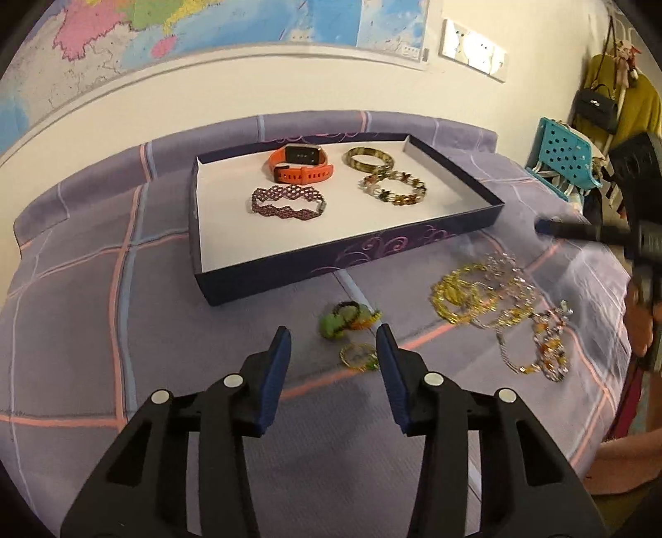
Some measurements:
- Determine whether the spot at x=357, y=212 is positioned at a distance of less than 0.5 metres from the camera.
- Yes
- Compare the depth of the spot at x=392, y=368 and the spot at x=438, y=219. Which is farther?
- The spot at x=438, y=219 is the farther one.
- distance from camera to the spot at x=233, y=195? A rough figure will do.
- Depth: 0.23 metres.
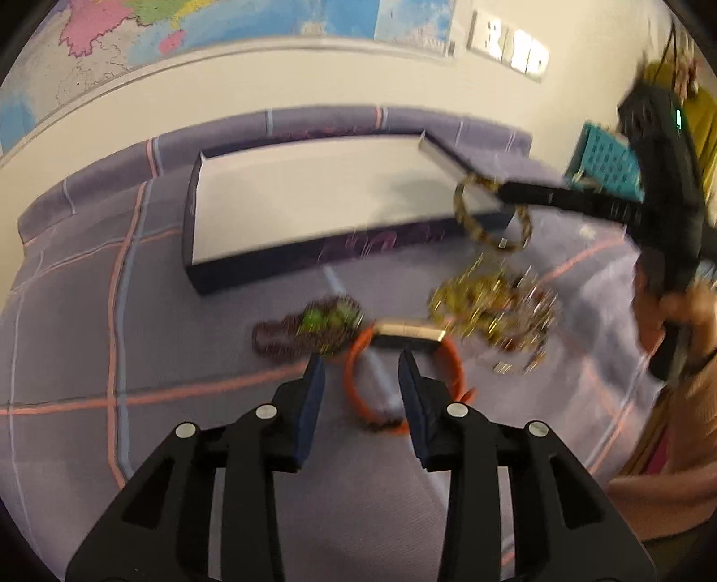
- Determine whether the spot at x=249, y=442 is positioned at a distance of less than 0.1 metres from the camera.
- Yes
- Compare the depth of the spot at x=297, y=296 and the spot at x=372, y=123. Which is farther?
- The spot at x=372, y=123 is the farther one.
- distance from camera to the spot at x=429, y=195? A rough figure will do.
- Depth: 0.28 metres.
